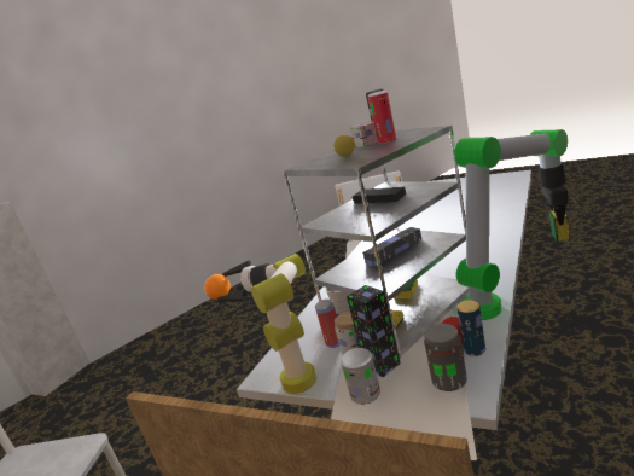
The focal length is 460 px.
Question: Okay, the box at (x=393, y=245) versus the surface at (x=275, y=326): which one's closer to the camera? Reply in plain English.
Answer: I'd say the surface at (x=275, y=326).

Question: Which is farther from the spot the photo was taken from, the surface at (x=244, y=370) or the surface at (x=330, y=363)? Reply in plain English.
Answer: The surface at (x=244, y=370).

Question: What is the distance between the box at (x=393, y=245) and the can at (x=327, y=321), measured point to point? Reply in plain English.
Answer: About 29 centimetres.

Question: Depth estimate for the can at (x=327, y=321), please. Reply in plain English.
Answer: It's roughly 127 centimetres from the lens.

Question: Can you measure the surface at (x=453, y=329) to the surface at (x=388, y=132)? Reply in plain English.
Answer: Roughly 53 centimetres.

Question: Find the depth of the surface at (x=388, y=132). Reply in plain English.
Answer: About 120 centimetres.

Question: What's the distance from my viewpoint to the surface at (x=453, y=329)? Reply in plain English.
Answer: I'd say 101 centimetres.

